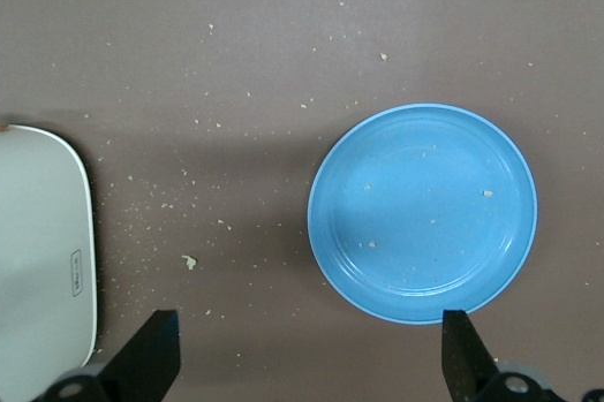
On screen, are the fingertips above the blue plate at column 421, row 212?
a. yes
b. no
b
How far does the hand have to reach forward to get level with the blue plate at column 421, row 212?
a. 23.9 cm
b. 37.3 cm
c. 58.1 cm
a
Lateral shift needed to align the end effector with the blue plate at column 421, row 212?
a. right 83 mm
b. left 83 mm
a
